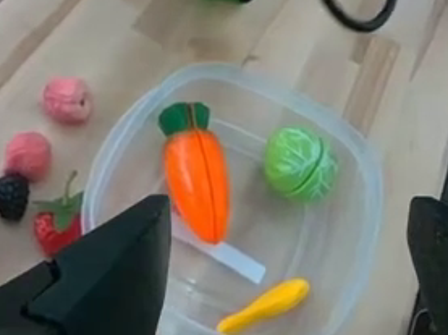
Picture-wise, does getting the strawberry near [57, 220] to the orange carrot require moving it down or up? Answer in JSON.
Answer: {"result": "up"}
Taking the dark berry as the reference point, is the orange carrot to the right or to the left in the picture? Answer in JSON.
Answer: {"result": "right"}
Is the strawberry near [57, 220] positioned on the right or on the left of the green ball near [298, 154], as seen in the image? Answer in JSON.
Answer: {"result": "left"}
